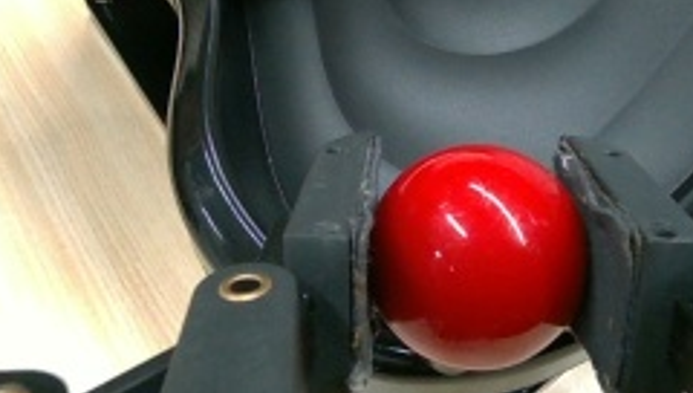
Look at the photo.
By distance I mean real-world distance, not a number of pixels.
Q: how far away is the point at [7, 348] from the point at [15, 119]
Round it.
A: approx. 10 cm
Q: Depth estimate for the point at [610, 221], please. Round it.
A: approx. 8 cm
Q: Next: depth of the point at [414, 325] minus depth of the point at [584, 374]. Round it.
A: approx. -13 cm
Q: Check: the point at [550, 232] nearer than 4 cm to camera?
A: no
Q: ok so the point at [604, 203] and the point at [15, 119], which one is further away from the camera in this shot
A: the point at [15, 119]
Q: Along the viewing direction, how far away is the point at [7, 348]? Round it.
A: approx. 23 cm
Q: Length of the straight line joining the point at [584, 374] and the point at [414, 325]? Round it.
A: approx. 16 cm
